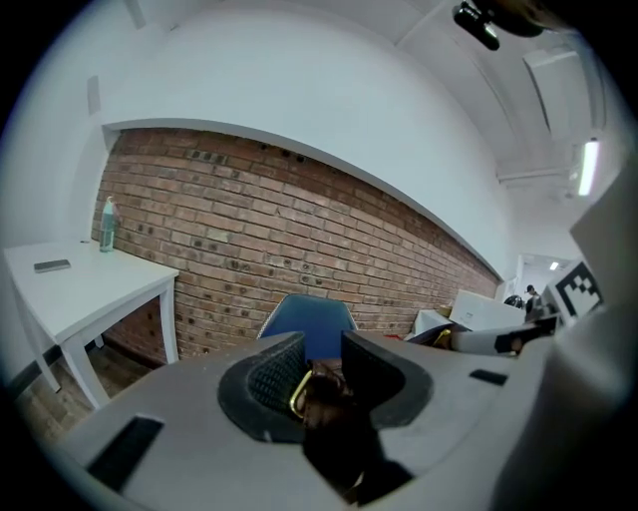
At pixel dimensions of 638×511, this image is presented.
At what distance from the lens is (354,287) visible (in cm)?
84.2

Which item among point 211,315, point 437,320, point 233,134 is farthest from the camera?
point 437,320

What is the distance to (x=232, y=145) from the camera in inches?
22.26

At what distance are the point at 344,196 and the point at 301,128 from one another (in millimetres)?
388

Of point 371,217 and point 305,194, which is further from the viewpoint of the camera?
point 371,217

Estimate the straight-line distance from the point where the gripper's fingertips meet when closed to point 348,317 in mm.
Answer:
571

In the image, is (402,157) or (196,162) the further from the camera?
(402,157)

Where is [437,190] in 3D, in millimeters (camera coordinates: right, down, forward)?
(745, -419, 780)

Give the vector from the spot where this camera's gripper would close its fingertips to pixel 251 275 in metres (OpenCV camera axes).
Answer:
(-0.334, 0.045, 0.556)

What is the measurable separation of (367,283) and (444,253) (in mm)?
849

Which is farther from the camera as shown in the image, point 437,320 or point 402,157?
point 437,320

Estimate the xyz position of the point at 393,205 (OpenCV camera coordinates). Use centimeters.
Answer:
(45.3, -31.5, 86.5)

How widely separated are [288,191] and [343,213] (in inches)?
11.83

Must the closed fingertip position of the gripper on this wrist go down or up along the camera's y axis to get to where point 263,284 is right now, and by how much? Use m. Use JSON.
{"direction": "down", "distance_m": 0.090}

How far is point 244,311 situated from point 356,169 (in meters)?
0.870

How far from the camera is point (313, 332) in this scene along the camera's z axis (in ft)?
1.823

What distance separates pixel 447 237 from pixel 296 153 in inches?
53.07

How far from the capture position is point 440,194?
2.604 ft

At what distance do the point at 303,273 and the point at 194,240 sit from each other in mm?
545

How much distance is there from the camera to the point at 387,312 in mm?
949

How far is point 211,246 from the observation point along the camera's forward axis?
0.596m

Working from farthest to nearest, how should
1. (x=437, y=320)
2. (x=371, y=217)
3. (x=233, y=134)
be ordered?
(x=437, y=320)
(x=371, y=217)
(x=233, y=134)

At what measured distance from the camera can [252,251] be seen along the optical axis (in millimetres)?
658

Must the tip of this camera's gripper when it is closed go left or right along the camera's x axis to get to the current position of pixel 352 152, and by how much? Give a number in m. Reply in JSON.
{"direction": "right", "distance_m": 0.133}

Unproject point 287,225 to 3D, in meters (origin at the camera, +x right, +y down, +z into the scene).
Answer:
(-0.159, -0.143, 0.694)

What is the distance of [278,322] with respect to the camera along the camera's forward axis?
0.523 meters

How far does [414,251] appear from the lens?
3.165 ft
